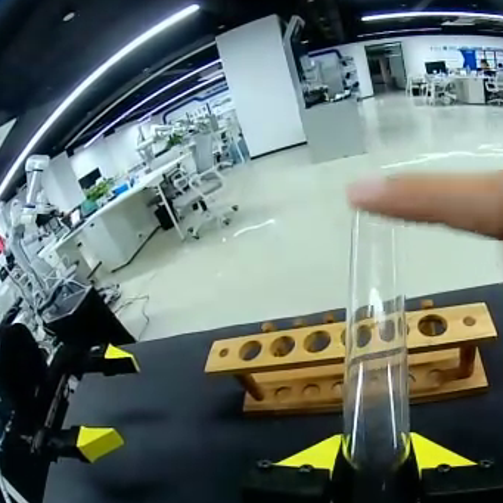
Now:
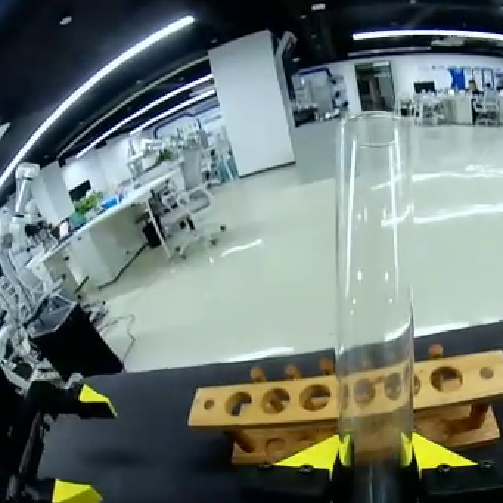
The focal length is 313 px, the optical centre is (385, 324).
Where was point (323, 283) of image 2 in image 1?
[336, 260]
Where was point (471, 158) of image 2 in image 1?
[483, 137]
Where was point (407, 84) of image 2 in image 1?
[419, 65]
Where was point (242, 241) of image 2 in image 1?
[255, 220]
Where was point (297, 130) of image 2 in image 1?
[307, 111]
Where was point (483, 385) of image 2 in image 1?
[465, 331]
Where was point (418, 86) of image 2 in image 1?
[429, 66]
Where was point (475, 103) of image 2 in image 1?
[487, 84]
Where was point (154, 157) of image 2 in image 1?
[164, 142]
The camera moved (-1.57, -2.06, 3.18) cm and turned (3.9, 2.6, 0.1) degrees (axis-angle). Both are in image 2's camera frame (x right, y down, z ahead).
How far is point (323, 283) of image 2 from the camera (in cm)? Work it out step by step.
In image 1: (336, 260)
Lens distortion: small
Corrected for the turn = (336, 260) rotated by (-3.9, -2.6, -0.1) degrees = (322, 282)
Parallax in x = 322 − 323 = -1 px, too small to triangulate
Depth ≈ 185.7 cm
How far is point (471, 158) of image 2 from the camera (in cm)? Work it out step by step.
In image 1: (483, 137)
Lens distortion: too large to triangulate
Depth ≈ 351.5 cm
